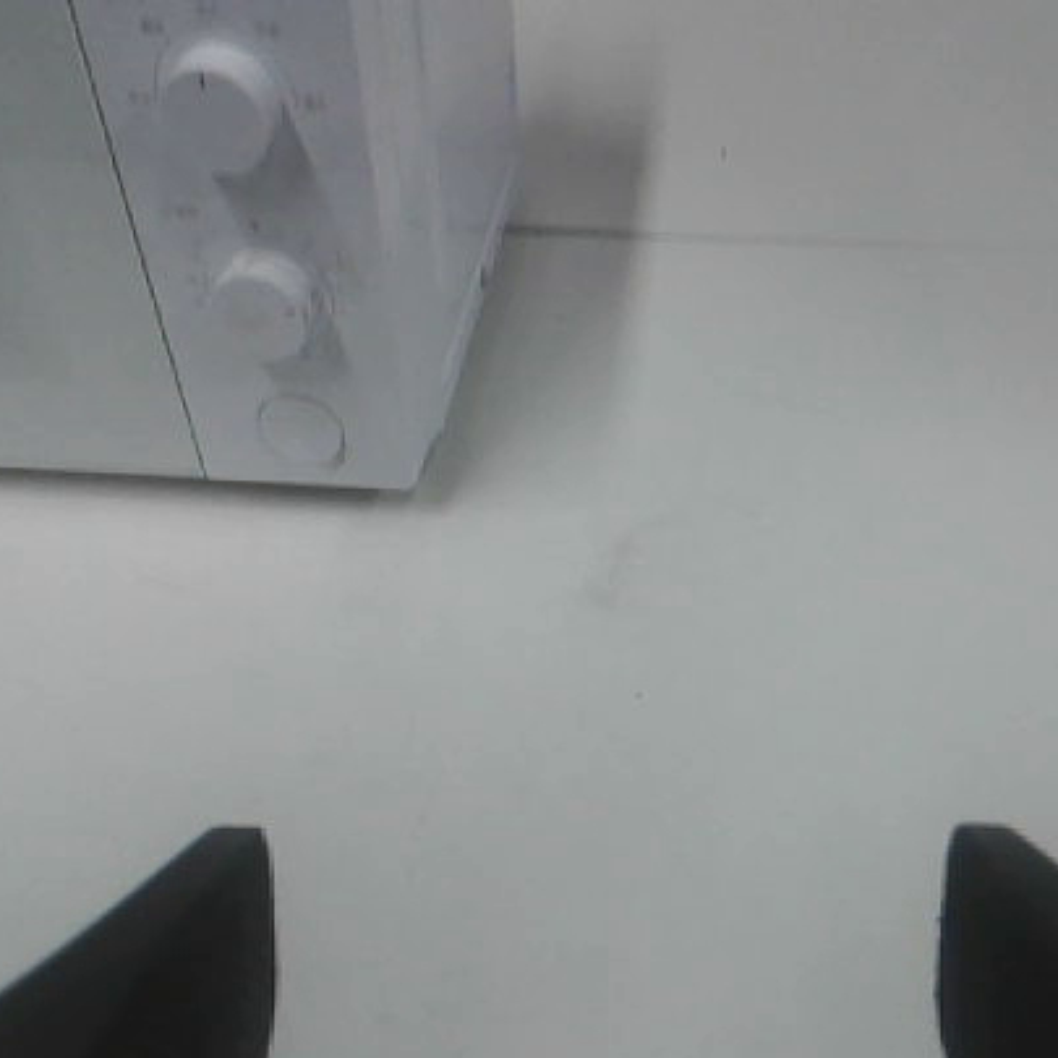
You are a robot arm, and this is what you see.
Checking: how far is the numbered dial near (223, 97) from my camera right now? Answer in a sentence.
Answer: The camera sees the numbered dial near (223, 97) at a depth of 42.2 cm.
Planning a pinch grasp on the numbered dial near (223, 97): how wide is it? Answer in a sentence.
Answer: The span of the numbered dial near (223, 97) from edge to edge is 4.4 cm.
